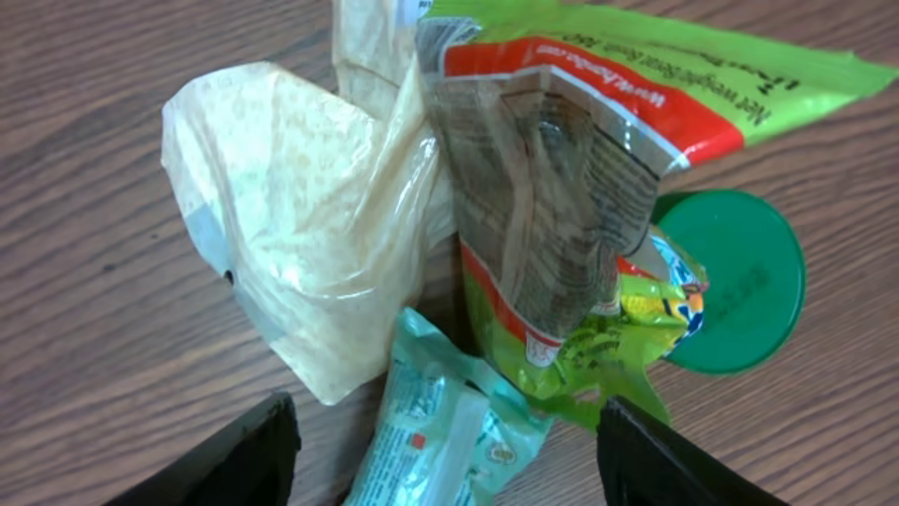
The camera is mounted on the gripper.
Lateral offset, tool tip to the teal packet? Best guess: 0.5 centimeters left.
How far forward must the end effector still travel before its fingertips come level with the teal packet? I'd say 5.2 centimeters.
